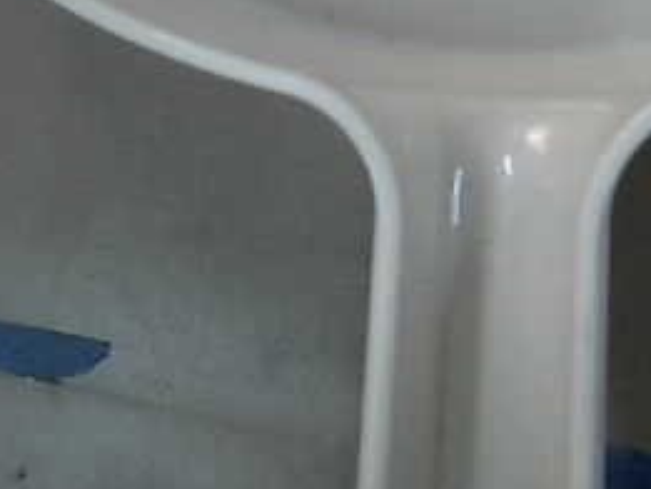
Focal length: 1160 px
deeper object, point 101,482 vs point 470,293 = point 101,482
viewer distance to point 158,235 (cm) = 22.3
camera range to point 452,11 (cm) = 21.0
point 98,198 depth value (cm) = 22.6
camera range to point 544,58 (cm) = 20.4
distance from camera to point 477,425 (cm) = 14.2
